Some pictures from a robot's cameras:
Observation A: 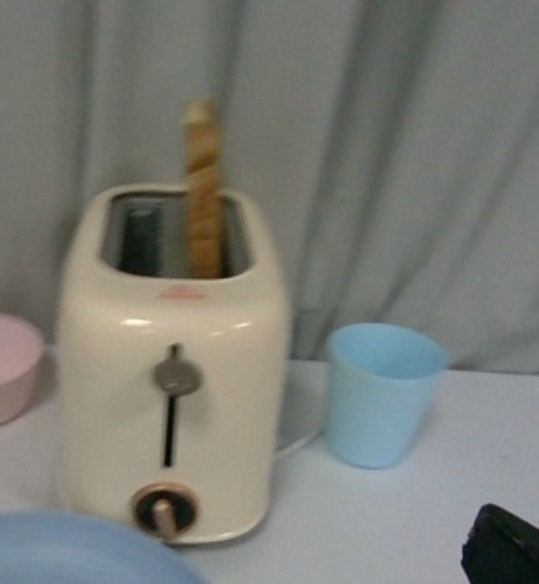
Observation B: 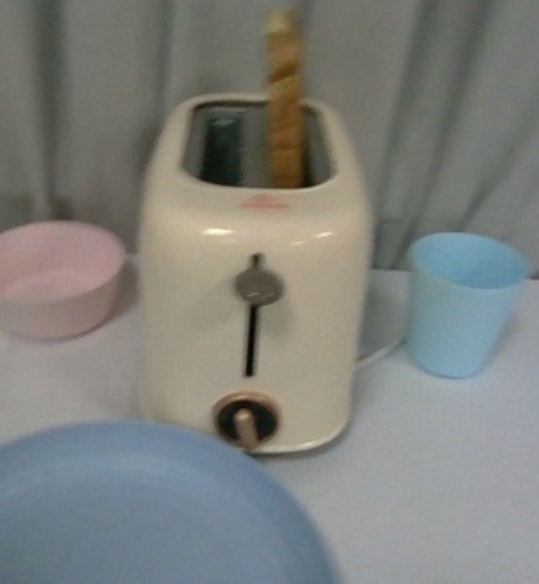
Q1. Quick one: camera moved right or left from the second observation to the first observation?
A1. right

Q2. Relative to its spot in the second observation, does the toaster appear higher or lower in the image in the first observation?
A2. lower

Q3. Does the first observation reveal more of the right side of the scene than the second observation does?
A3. yes

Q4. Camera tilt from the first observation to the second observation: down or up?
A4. down

